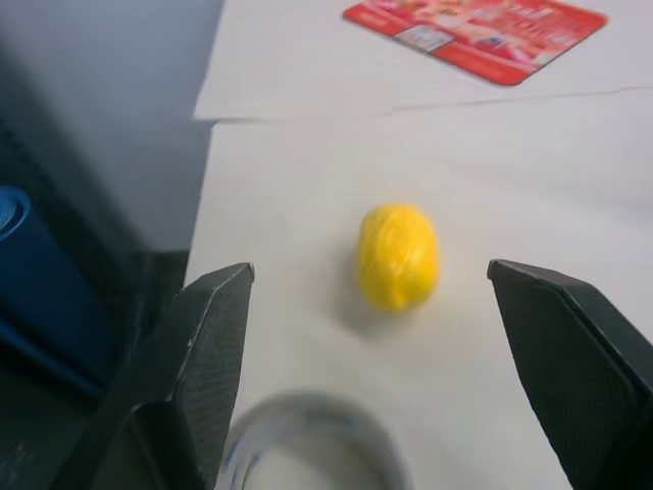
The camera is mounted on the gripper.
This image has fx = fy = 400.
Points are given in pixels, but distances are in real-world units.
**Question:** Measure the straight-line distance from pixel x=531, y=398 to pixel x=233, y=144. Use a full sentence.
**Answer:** Between pixel x=531, y=398 and pixel x=233, y=144, the distance is 0.352 metres.

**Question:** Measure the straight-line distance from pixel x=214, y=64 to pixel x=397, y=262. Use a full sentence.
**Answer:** Between pixel x=214, y=64 and pixel x=397, y=262, the distance is 0.394 metres.

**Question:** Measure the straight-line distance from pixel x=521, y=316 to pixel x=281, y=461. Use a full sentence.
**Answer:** Between pixel x=521, y=316 and pixel x=281, y=461, the distance is 0.158 metres.

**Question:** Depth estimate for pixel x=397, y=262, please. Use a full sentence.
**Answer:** The camera depth at pixel x=397, y=262 is 0.224 metres.

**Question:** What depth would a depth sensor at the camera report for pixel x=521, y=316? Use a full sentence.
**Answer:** As far as I can tell, pixel x=521, y=316 is 0.087 metres from the camera.

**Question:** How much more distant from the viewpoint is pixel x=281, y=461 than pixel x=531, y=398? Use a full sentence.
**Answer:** Pixel x=281, y=461 is farther from the camera than pixel x=531, y=398 by 0.115 metres.

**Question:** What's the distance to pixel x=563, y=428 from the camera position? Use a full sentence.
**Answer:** In camera coordinates, pixel x=563, y=428 has a depth of 0.072 metres.

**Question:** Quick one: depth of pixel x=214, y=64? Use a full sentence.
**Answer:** The camera depth at pixel x=214, y=64 is 0.490 metres.

